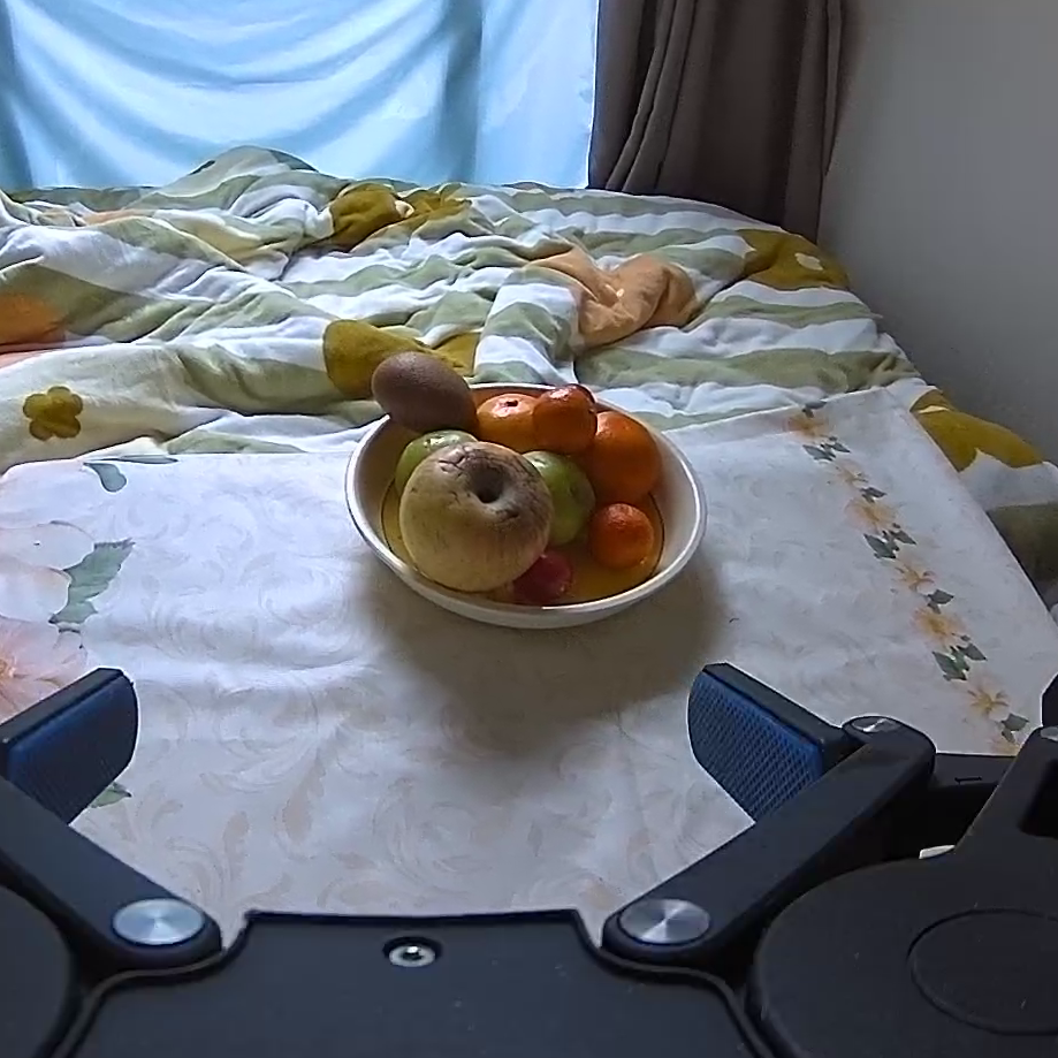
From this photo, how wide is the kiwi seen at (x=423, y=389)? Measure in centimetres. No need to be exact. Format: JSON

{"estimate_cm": 6}

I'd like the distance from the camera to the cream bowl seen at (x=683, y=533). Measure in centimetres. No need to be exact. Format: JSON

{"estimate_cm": 45}

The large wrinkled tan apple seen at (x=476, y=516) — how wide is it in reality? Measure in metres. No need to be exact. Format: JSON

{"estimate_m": 0.07}

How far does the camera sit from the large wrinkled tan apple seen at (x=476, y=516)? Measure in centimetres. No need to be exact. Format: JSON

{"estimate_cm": 38}

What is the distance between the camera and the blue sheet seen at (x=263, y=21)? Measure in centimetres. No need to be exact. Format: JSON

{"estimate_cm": 144}

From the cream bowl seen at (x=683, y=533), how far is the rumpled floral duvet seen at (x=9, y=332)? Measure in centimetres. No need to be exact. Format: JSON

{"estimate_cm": 83}

